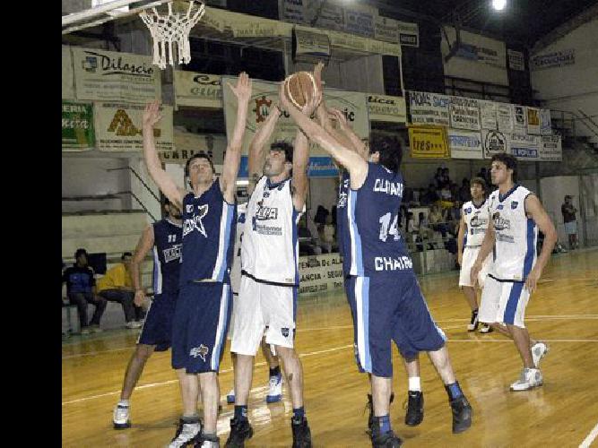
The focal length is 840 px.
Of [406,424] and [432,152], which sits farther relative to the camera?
[432,152]

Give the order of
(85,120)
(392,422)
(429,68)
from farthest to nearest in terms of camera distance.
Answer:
(429,68), (85,120), (392,422)

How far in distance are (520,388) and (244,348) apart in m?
2.41

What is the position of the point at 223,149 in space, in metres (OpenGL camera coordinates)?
(-1.70, 1.69, -19.11)

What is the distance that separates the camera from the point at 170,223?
579 centimetres

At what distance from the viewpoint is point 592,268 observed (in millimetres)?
18557

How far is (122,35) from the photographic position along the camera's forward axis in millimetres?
17206

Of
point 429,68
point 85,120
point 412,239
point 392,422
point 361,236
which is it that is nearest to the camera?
point 361,236

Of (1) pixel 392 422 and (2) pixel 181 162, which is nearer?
(1) pixel 392 422

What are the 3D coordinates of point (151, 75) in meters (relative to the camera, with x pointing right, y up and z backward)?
(-2.76, 2.79, -15.98)

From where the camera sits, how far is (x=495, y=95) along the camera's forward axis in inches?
1133

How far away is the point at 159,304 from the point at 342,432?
4.92 ft

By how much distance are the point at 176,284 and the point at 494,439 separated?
2290 mm

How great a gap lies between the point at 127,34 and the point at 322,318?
26.1 feet

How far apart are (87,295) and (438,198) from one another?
1347cm

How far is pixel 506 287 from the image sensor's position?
6.37 m

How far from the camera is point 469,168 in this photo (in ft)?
88.8

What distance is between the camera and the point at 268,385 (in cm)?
687

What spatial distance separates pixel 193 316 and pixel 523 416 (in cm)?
222

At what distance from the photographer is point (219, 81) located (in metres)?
17.0

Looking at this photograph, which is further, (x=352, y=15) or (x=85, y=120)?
(x=352, y=15)

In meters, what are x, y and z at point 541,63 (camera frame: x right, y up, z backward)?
(8.96, 5.94, -30.73)

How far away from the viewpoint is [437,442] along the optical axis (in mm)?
4751
